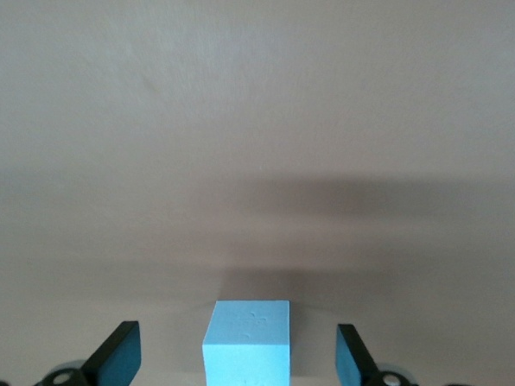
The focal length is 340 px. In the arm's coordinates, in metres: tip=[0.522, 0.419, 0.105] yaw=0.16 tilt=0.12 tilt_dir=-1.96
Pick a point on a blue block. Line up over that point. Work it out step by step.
Blue block: at (248, 354)
Going straight down, the gripper lands at: (256, 254)
Gap right in the picture ≈ -0.002 m
Gap up in the picture ≈ -0.050 m
Picture right, in the arm's axes = (cos(yaw), sin(yaw)) = (cos(0.16), sin(0.16)) = (0.987, 0.159)
Picture up, in the arm's axes = (-sin(yaw), cos(yaw)) = (-0.159, 0.987)
Move = gap right × picture right + gap up × picture up = -0.002 × (0.987, 0.159) + (-0.050) × (-0.159, 0.987) = (0.006, -0.050) m
Target = tip + move = (0.522, 0.419) + (0.006, -0.050) = (0.528, 0.369) m
Distance to move = √(0.006² + (-0.050)²) = 0.050 m
Already lined up (within 0.02 m)? 0.050 ≥ 0.02, so no
